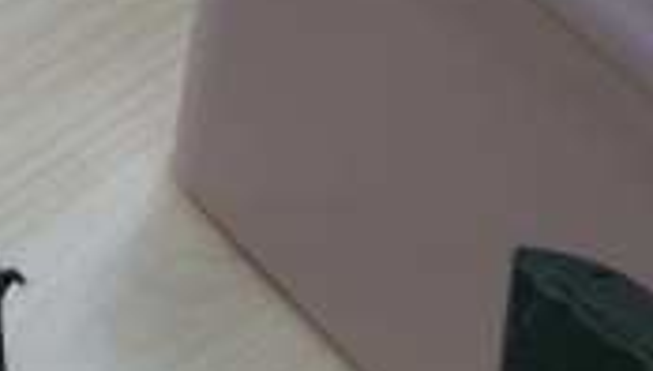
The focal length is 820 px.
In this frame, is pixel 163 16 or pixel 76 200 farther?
pixel 163 16

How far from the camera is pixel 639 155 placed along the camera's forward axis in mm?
128

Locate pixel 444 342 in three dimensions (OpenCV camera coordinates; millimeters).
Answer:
(26, 36, 190)

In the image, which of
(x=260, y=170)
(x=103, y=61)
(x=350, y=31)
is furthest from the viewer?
(x=103, y=61)

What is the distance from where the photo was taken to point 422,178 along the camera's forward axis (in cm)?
16.4

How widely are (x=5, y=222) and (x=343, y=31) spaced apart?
11.8 cm

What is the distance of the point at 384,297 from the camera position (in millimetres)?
195

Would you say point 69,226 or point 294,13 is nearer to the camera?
point 294,13

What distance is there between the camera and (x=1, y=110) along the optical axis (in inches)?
9.35

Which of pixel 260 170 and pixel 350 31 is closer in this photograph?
pixel 350 31

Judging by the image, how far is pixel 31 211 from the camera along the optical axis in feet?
0.73

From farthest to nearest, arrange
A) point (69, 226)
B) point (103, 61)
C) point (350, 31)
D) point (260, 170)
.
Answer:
point (103, 61), point (69, 226), point (260, 170), point (350, 31)

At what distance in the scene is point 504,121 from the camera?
14.2cm

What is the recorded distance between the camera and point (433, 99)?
0.15 meters

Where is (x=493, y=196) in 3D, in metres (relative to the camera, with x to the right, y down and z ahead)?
(0.029, 0.002, 0.154)

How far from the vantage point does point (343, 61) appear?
0.16 meters

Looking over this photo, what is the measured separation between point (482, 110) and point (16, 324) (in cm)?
13.2

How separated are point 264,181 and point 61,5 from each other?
11.3cm

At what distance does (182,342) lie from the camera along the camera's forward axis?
0.21m

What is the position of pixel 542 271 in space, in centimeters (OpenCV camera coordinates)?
(2.4, 1.0, 9.7)

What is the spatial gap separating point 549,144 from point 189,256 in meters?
0.12

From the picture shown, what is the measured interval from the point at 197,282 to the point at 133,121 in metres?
0.06

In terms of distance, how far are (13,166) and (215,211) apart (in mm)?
62
